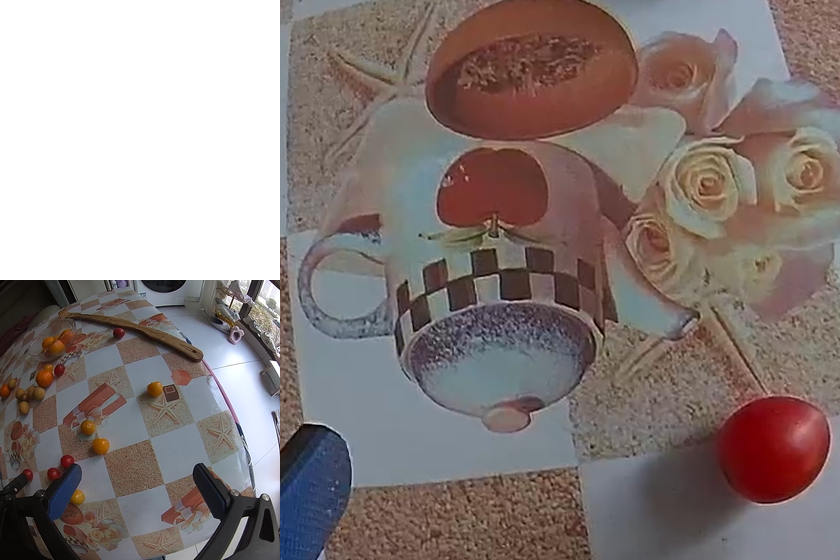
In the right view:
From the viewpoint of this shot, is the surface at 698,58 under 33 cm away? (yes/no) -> Yes.
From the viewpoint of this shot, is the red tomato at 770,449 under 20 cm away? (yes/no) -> Yes.
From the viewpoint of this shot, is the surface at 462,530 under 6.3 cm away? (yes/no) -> No.
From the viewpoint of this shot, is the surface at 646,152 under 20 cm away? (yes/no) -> Yes.
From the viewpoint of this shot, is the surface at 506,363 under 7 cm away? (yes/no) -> No.
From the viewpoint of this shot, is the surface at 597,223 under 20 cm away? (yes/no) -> Yes.
